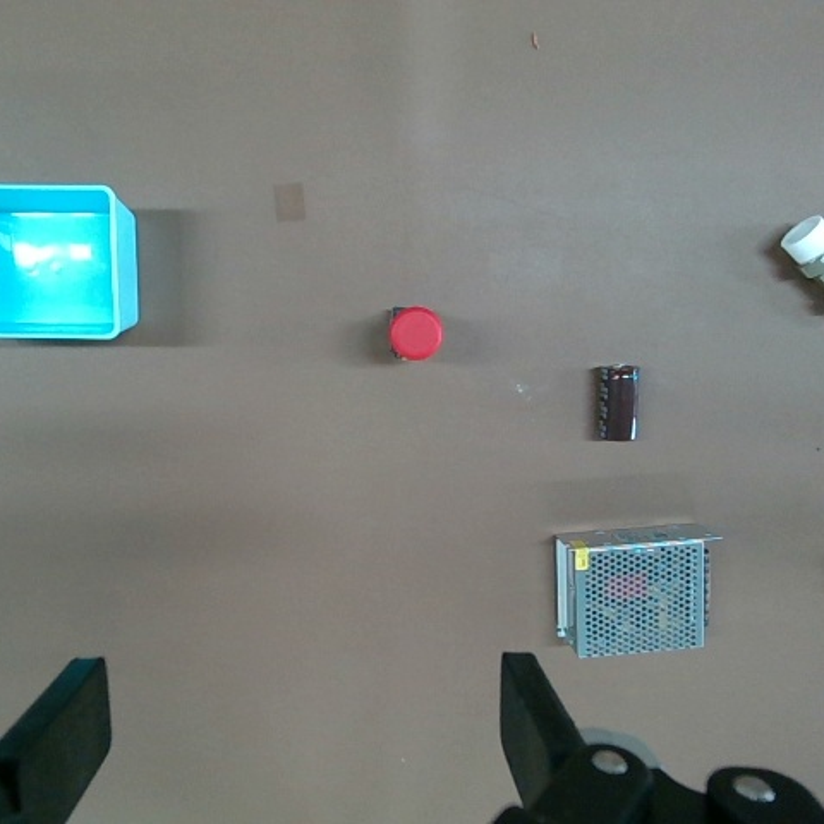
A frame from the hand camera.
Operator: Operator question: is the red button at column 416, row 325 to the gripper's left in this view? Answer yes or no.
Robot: No.
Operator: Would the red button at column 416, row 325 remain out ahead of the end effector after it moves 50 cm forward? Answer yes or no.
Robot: No.
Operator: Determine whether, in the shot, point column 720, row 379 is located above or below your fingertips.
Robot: Above.
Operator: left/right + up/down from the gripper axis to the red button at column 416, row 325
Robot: Right by 5.7 cm, then up by 10.2 cm.
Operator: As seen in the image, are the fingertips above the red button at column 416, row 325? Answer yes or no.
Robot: No.
